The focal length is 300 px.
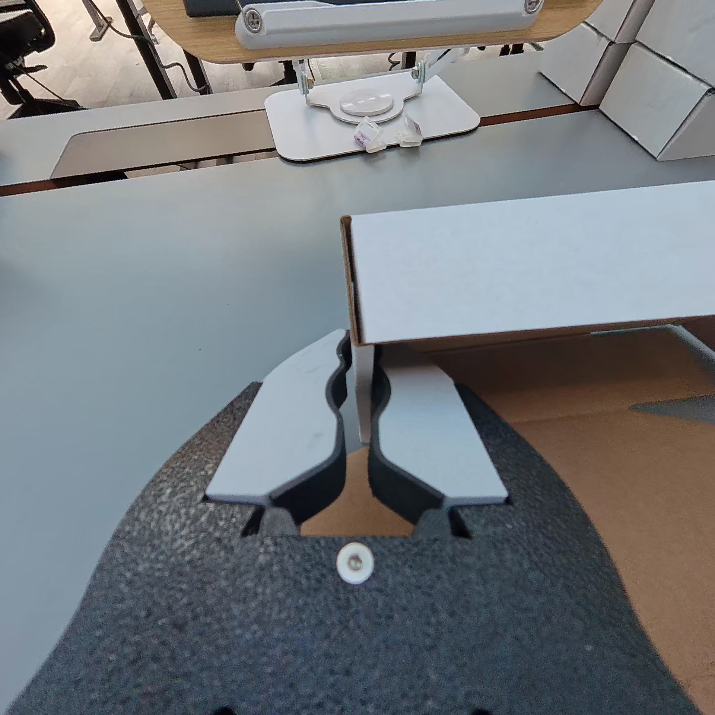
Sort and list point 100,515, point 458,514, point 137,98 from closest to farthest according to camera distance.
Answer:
point 458,514
point 100,515
point 137,98

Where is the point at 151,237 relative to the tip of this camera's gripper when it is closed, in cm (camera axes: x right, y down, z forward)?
(-17.5, -9.2, 11.3)

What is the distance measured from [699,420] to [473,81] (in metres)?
0.448

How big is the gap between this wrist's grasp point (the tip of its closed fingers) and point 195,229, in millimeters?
208

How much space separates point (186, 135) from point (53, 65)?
11.807 feet

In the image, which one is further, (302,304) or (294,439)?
(302,304)

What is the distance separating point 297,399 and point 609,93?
18.53 inches

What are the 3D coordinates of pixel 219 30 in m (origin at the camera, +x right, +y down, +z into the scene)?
(-0.096, -0.229, 0.210)

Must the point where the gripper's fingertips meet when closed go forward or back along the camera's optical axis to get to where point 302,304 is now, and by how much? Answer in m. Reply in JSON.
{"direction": "forward", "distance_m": 0.072}

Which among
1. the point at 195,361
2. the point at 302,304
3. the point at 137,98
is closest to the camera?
the point at 195,361

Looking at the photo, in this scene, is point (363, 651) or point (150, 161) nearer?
point (363, 651)

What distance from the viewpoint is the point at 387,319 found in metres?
0.081

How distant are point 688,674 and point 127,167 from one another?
524mm

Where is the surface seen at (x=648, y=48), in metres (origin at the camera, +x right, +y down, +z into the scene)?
(0.271, -0.288, 0.279)

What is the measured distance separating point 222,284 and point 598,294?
0.740 ft

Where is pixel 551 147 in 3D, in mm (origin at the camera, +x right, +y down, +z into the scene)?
(197, -214, 305)

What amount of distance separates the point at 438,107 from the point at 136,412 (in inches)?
16.81

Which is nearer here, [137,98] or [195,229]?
[195,229]

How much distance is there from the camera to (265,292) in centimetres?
22.2

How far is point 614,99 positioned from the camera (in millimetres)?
315

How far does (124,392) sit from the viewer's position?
0.185 metres

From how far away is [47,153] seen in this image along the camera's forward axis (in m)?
0.329

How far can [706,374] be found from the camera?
178 mm

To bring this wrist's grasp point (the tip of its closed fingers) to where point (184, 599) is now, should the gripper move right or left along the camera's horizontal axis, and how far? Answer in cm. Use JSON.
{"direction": "left", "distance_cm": 2.5}

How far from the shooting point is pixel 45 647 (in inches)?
4.98

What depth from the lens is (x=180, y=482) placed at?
6.5cm

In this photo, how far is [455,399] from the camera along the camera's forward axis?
88mm
